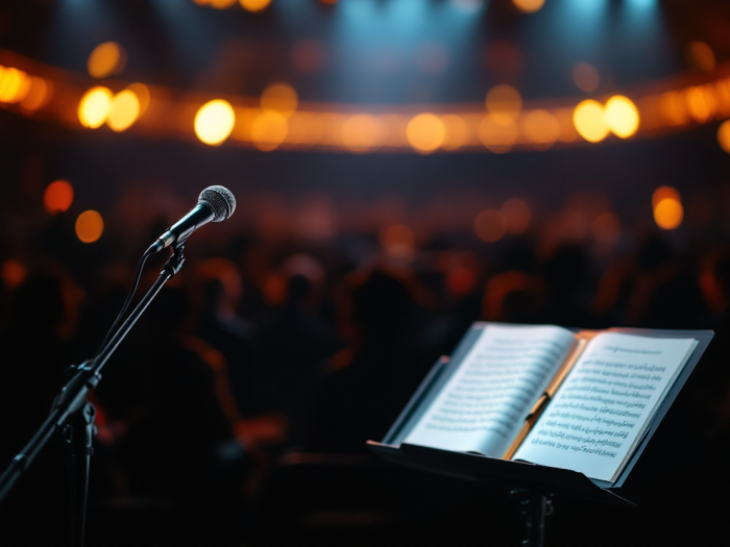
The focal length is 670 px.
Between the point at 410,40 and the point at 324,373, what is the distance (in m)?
11.4

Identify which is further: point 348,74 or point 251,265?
point 348,74

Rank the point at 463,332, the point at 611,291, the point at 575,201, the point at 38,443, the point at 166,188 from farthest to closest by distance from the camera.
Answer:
the point at 575,201, the point at 166,188, the point at 611,291, the point at 463,332, the point at 38,443

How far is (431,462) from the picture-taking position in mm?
1733

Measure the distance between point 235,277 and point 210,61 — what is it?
10.1 m

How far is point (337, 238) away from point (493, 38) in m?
5.13

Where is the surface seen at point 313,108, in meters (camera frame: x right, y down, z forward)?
(-1.49, -4.77, 19.28)

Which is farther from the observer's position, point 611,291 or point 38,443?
point 611,291

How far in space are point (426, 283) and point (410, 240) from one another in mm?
11083

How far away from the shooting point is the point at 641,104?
1480 cm

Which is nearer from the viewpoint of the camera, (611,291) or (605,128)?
(611,291)

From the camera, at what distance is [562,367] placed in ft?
5.92

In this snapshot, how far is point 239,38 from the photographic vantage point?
13.0m

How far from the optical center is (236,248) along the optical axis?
7258 mm

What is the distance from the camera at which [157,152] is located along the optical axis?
50.8 feet

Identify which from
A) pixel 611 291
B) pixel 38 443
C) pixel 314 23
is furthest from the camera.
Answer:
pixel 314 23

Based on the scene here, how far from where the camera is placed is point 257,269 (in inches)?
255

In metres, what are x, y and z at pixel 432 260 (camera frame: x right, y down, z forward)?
(0.70, -0.13, 6.87)

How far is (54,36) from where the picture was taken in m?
10.0

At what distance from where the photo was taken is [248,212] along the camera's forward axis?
19.3 meters

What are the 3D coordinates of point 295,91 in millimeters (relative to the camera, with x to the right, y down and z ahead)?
(-1754, -4615, 16849)

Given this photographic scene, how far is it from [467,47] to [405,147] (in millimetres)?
6699

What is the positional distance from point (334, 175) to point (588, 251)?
11.2 m
